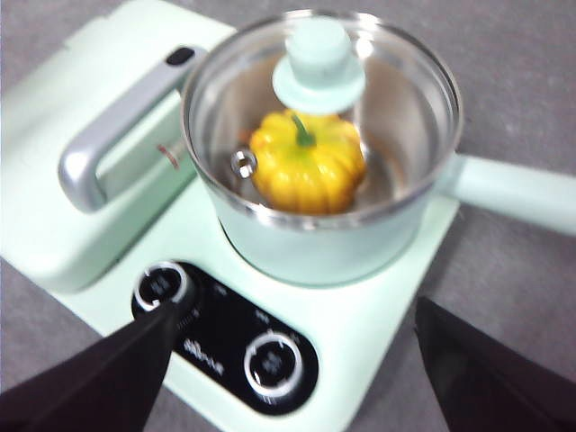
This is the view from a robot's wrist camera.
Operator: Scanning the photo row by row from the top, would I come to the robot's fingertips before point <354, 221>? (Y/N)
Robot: N
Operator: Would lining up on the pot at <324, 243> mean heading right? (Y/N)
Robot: Y
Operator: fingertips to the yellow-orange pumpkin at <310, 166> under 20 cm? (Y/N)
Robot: Y
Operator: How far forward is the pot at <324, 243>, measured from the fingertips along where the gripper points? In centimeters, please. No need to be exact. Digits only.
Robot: 9
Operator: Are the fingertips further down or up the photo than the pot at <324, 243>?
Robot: down
